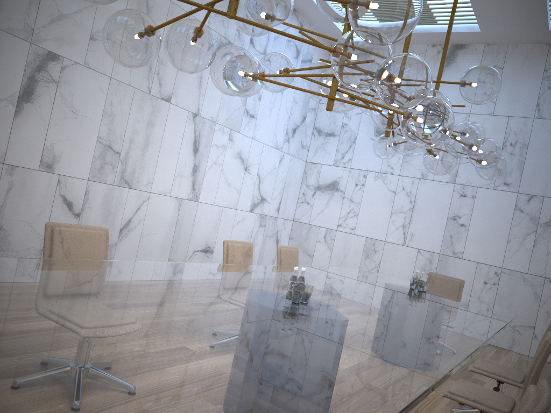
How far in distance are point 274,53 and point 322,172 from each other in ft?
21.1

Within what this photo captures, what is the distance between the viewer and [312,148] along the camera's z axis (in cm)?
985

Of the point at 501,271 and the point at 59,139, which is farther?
the point at 501,271

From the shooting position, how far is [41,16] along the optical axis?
15.9 feet

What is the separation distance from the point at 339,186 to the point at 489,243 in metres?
2.94

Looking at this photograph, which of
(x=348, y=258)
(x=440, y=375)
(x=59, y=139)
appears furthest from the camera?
(x=348, y=258)

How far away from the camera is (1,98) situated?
15.3ft

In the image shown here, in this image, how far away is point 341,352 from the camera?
2.05 meters

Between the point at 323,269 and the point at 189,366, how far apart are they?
4.05m

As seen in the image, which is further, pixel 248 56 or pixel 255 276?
pixel 255 276

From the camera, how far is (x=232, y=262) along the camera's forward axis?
4.62 metres

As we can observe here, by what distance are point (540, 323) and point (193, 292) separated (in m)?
6.72

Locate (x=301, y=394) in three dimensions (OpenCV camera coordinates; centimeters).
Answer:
(8, 58, 146)

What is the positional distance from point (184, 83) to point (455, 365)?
18.0 ft

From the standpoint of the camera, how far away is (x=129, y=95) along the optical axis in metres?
5.93

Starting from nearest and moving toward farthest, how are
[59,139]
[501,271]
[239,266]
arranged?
[239,266]
[59,139]
[501,271]

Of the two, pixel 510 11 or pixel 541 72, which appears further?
pixel 541 72

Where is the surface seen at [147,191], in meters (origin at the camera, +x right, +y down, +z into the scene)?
(-1.73, -0.21, 6.45)

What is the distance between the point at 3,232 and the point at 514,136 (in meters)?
7.53

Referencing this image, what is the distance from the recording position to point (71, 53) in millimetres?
5200

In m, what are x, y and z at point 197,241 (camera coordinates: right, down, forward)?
(-1.22, 0.55, 7.49)

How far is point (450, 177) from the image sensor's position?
8355 millimetres

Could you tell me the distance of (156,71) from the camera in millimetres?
6212
